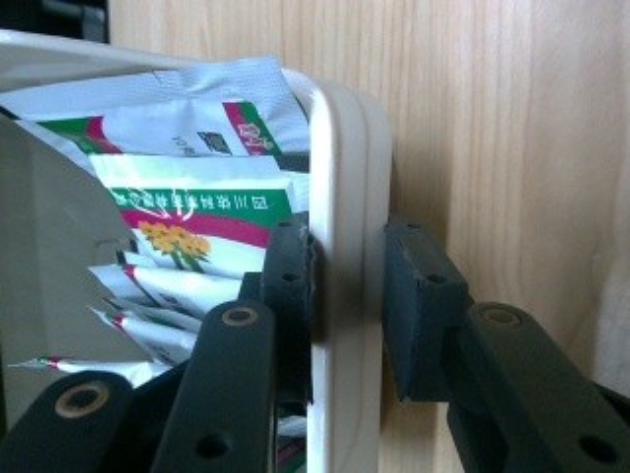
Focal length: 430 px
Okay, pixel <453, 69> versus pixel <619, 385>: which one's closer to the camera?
Going with pixel <619, 385>.

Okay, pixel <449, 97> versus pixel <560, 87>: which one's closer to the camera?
Going with pixel <560, 87>.

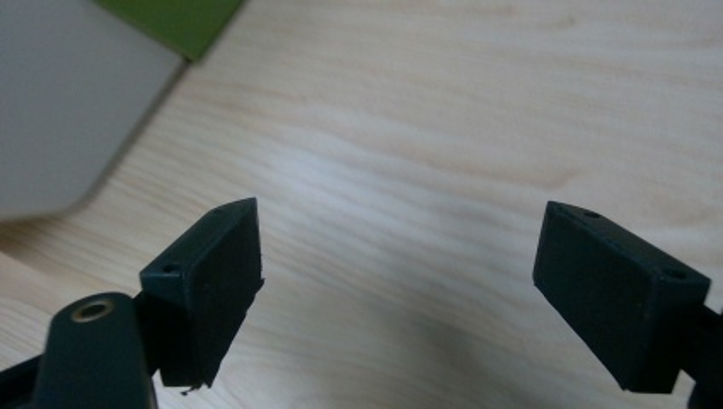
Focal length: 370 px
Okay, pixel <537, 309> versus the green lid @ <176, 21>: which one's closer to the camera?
Going with pixel <537, 309>.

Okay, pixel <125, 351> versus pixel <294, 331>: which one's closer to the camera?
Going with pixel <125, 351>.

